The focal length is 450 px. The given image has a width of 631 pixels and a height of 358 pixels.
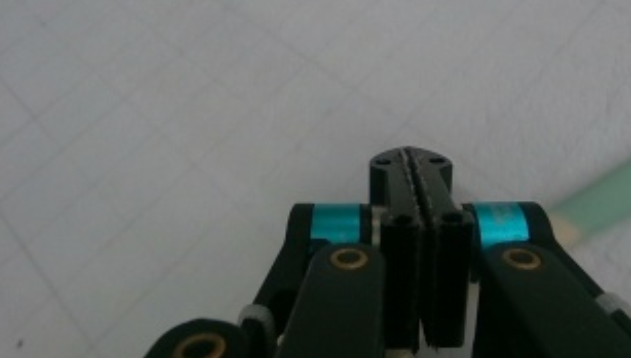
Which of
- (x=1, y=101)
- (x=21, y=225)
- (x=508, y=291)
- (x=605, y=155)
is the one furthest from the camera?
(x=1, y=101)

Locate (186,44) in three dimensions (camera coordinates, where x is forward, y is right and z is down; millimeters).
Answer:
(155, -43, -46)

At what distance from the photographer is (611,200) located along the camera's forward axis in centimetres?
10.0

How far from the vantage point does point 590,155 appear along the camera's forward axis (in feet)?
0.35

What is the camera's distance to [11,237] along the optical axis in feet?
0.44

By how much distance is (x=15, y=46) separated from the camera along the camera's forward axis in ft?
0.57

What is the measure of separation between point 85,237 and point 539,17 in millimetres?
146

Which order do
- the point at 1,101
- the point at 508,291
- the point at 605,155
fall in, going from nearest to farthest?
1. the point at 508,291
2. the point at 605,155
3. the point at 1,101

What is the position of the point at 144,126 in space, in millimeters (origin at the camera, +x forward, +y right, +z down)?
(142, -52, -16)

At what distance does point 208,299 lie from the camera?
0.368 feet

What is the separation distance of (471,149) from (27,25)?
0.17m

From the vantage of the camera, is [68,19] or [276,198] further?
[68,19]

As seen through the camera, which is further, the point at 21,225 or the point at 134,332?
the point at 21,225

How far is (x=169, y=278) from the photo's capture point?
0.12 meters

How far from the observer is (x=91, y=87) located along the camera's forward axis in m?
0.15

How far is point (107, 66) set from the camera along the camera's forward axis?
0.517 feet

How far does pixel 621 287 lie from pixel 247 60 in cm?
12.0

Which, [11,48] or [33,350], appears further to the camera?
[11,48]

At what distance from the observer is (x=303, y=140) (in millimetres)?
127

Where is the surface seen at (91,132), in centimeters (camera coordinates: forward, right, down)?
(14.5, -6.9, -1.4)

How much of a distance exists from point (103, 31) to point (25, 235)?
76 millimetres

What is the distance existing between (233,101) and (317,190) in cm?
4.2

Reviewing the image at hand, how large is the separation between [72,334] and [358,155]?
0.08m
